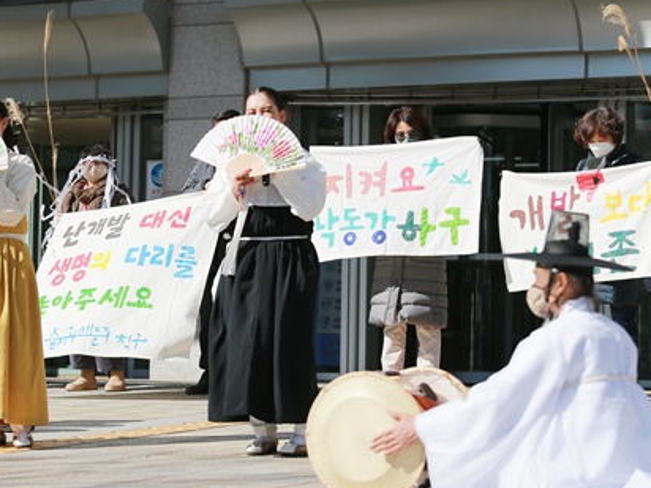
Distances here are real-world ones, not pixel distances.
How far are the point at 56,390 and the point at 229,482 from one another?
6809 mm

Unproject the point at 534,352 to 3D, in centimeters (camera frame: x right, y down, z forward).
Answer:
(84, 44, 706)

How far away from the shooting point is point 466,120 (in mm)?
17085

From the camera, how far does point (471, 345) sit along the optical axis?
17132 millimetres

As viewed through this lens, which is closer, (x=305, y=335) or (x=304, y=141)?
(x=305, y=335)

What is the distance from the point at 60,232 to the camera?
47.7 ft

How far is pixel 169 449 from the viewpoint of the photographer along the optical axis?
393 inches

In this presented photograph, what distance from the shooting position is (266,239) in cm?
955

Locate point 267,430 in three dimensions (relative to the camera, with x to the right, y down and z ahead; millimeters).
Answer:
(-315, 1020, 9608)

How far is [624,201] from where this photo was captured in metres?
13.4

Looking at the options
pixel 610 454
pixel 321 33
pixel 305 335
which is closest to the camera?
pixel 610 454

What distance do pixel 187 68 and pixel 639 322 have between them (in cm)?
511

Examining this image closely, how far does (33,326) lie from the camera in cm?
1000

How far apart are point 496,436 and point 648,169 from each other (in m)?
6.58

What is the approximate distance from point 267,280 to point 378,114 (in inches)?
315

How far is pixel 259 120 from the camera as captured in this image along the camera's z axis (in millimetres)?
9460

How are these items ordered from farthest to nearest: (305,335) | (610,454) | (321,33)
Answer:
(321,33), (305,335), (610,454)

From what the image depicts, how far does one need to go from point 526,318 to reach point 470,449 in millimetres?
9923

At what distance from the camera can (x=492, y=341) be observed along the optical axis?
17.1 metres

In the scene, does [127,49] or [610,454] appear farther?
[127,49]

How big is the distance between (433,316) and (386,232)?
1560mm

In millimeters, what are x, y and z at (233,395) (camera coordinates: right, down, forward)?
(-494, 810, 9382)
